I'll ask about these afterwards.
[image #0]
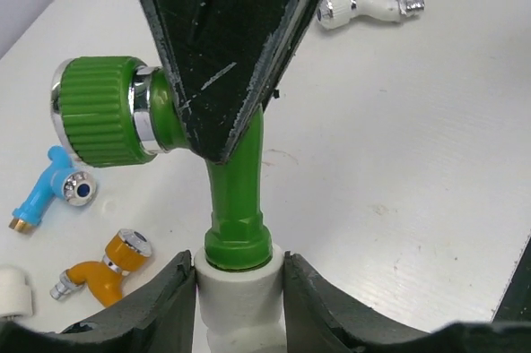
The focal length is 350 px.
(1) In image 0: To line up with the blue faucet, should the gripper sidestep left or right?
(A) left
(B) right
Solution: (A)
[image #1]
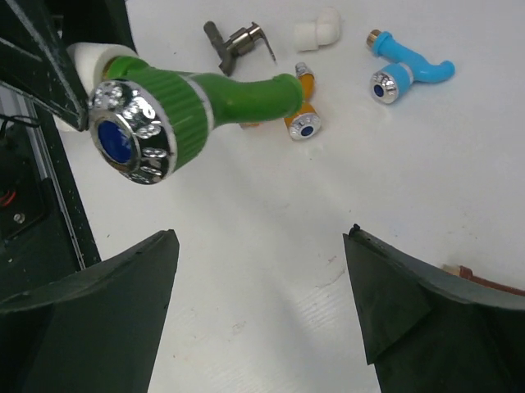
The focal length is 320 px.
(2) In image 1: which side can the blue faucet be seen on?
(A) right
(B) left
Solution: (A)
